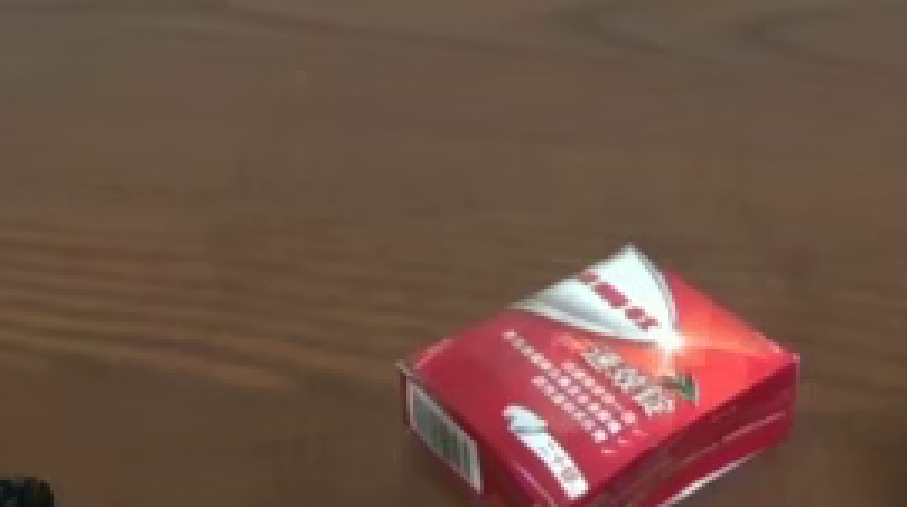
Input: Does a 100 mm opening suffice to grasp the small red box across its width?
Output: Yes.
